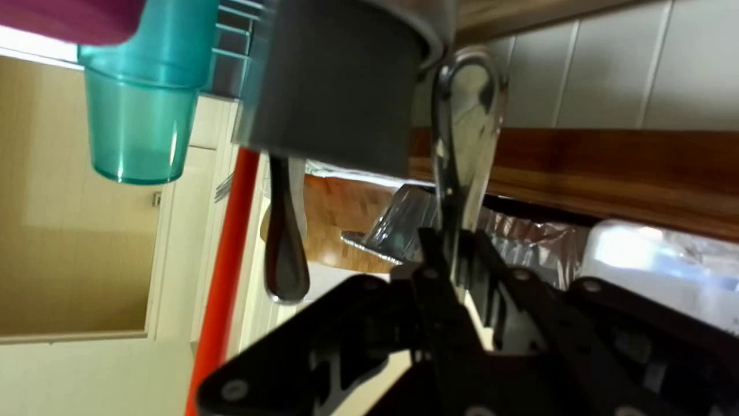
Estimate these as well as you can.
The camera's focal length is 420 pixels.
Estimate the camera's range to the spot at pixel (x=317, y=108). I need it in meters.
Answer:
About 0.124m from the camera.
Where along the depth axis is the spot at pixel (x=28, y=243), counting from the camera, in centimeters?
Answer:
Close to 257.6cm.
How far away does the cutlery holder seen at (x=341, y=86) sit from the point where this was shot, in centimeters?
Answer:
It's roughly 12.5cm from the lens.
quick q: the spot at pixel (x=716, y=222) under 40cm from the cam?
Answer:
Yep
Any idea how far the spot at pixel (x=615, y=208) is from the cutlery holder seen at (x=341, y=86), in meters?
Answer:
About 0.144m, straight-line.
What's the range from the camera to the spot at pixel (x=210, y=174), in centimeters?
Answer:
Roughly 204.5cm.
